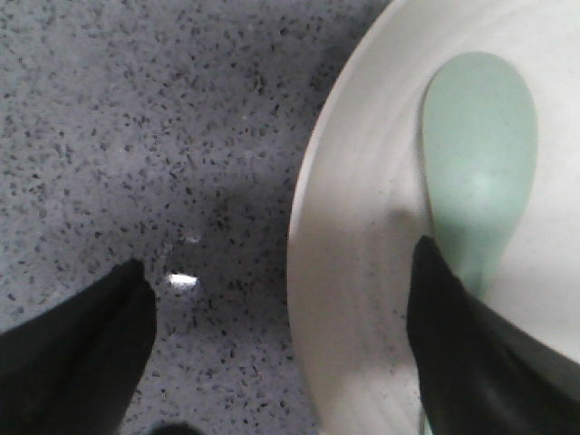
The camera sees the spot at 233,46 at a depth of 156 mm.
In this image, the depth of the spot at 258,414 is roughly 160 mm.
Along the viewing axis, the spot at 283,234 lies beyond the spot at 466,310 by 69 mm.
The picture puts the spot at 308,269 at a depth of 142 mm.
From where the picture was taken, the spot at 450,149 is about 140 mm away.
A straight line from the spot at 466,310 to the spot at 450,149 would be 66 mm long.
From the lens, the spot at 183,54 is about 157 mm away.
